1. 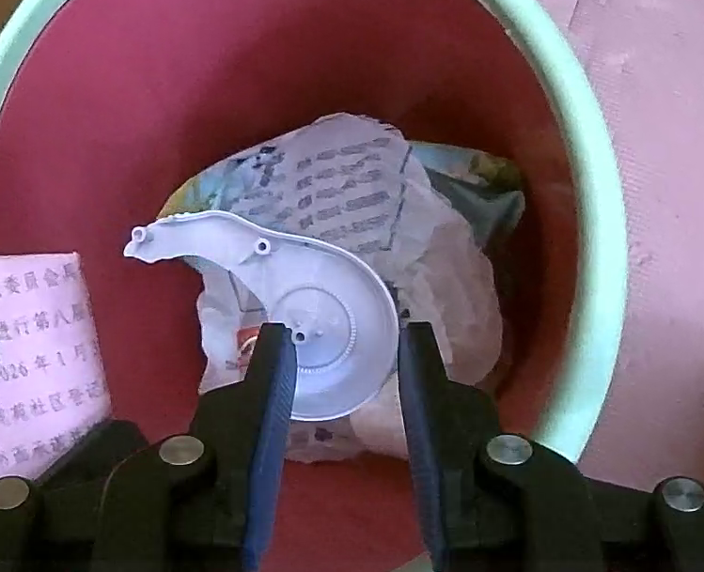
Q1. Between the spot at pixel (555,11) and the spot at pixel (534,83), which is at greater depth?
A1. The spot at pixel (555,11) is deeper.

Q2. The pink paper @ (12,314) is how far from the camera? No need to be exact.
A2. It's 13 centimetres away.

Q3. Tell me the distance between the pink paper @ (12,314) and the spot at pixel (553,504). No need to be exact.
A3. About 13 centimetres, straight-line.

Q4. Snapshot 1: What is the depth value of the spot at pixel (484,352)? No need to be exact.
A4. I'd say 25 centimetres.

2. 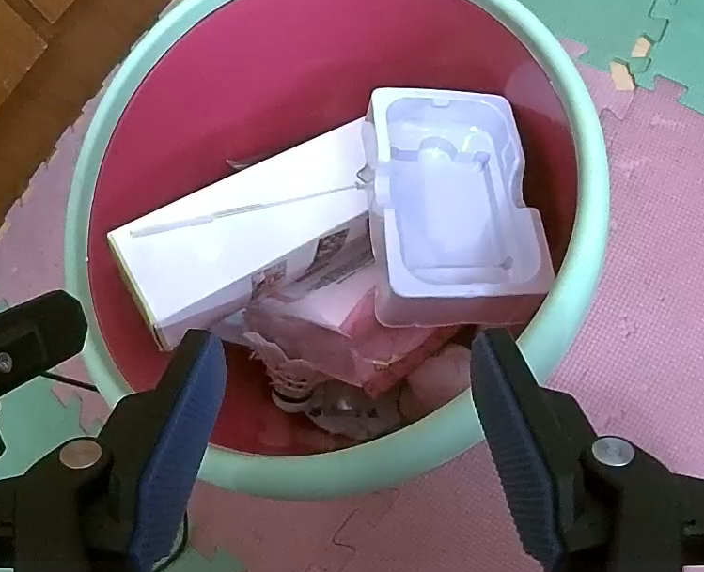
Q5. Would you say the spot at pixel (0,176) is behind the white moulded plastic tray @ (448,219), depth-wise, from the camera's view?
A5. yes

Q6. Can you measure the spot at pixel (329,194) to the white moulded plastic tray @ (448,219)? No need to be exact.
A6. It comes to 6 centimetres.

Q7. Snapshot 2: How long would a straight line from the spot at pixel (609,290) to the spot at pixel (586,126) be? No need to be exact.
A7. Looks like 26 centimetres.

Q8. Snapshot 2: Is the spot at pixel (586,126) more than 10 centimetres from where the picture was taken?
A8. yes

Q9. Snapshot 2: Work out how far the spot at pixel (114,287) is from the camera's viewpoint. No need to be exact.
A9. 27 centimetres from the camera.

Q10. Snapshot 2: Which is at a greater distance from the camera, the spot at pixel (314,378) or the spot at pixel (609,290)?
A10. The spot at pixel (609,290) lies farther out.

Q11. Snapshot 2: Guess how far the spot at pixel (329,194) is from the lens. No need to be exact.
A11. The camera is 28 centimetres from the spot at pixel (329,194).

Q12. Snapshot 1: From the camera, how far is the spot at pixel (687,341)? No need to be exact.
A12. Around 34 centimetres.

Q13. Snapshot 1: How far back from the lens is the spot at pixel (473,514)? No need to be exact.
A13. Its depth is about 8 centimetres.

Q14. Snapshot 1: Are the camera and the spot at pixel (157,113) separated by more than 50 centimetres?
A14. no

